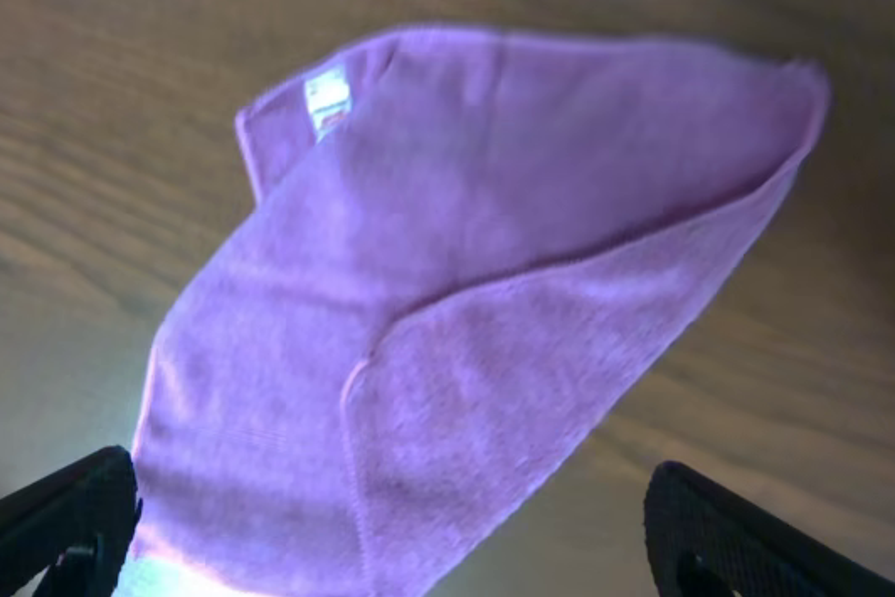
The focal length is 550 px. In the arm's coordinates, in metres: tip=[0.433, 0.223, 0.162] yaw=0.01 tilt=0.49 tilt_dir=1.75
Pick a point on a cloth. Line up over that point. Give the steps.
Cloth: at (500, 227)
Going straight down, the gripper lands at: (423, 391)
Offset right in the image ≈ 0.037 m
Offset up in the image ≈ 0.079 m
Image right, in the arm's axes = (cos(yaw), sin(yaw)) = (cos(0.01), sin(0.01)) = (1.000, 0.010)
Image up, in the arm's axes = (-sin(yaw), cos(yaw)) = (-0.010, 1.000)
Move = offset right × image right + offset up × image up = 0.037 × (1.000, 0.010) + 0.079 × (-0.010, 1.000) = (0.036, 0.079) m
Target = tip + move = (0.433, 0.223) + (0.036, 0.079) = (0.469, 0.302) m
Length of the move = √(0.036² + 0.079²) = 0.087 m
Already lined up (within 0.02 m)? 0.087 ≥ 0.02, so no
